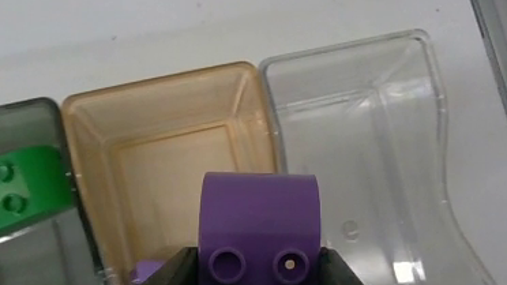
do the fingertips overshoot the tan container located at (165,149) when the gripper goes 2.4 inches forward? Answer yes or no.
no

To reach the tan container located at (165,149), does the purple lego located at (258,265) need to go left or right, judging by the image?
left

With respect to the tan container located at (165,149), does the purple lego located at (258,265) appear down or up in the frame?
down

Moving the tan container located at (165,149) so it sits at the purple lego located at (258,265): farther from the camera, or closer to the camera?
closer

